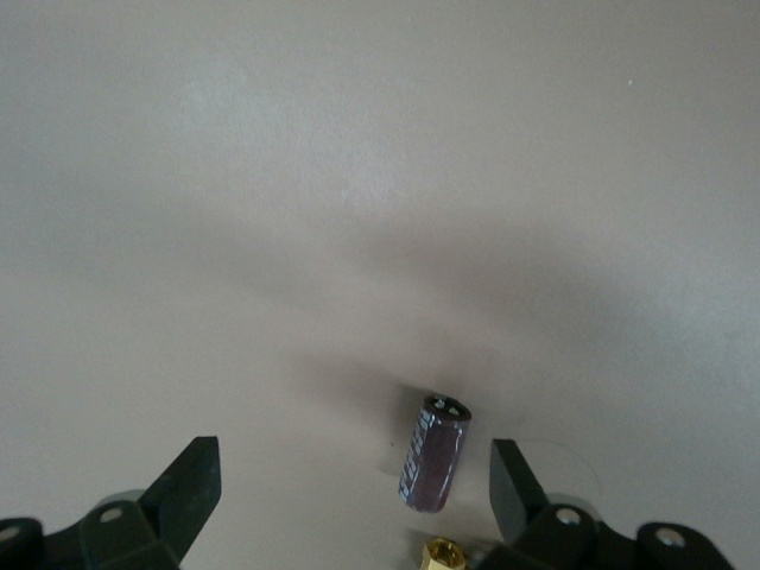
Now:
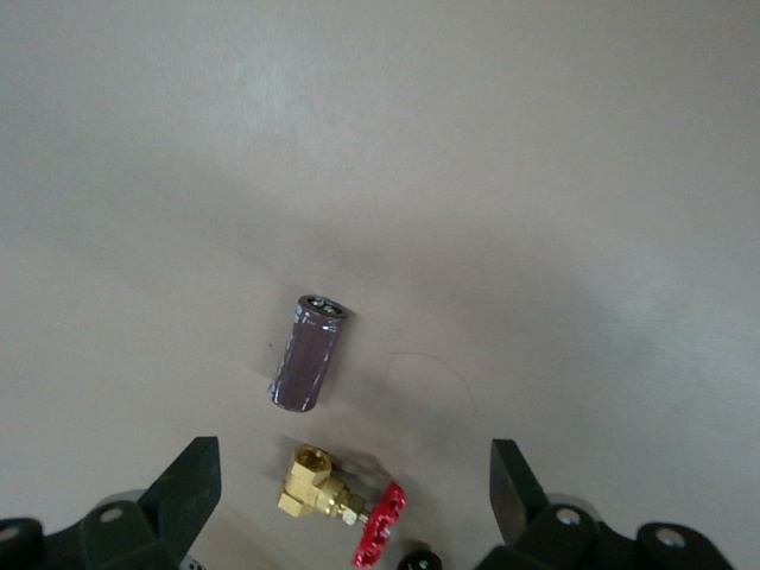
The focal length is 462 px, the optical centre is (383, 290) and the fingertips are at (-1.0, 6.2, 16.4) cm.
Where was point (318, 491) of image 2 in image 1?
out of view
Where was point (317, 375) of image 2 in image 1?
[447, 475]
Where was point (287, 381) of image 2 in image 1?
[417, 482]
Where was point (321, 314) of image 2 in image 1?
[446, 417]
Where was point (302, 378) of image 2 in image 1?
[432, 478]
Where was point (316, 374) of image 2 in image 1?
[446, 474]
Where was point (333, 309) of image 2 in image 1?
[456, 410]
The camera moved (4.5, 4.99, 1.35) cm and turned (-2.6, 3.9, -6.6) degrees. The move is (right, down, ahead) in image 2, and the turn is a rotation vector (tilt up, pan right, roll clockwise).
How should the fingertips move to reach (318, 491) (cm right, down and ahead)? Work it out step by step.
In image 1: out of view, so can't triangulate
Estimated depth ~ 27.5 cm
Right of the camera = (x - centre x) * depth / focal length = (318 - 383) * 27.5 / 462 = -3.9 cm
Down from the camera = (y - centre y) * depth / focal length = (491 - 290) * 27.5 / 462 = 12.0 cm
From the fingertips = (right, down, depth) - fingertips = (-3.9, 12.0, 27.5) - (-1.0, 6.2, 16.4) = (-2.9, 5.8, 11.1) cm
Between the fingers? no
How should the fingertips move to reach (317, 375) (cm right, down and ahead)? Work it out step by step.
In image 1: (447, 475)
Lens distortion: small
With the camera's turn undone = (447, 475) rotated by (2.6, -3.9, 6.6) degrees = (395, 454)
Parallax in y = 454 - 375 = 79 px
Pixels from centre = 454 - 290 = 164 px
Depth = (focal length * move down - pixels from centre * move ahead) / parallax = (462 * 4.99 - 164 * 1.35) / 79 = (2305.38 - 221.4) / 79 = 2083.98 / 79 = 26.4 cm
Right of the camera = (x - centre x) * depth / focal length = (317 - 383) * 26.4 / 462 = -3.8 cm
Down from the camera = (y - centre y) * depth / focal length = (375 - 290) * 26.4 / 462 = 4.9 cm
From the fingertips = (right, down, depth) - fingertips = (-3.8, 4.9, 26.4) - (-1.0, 6.2, 16.4) = (-2.8, -1.3, 10.0) cm
Between the fingers? no
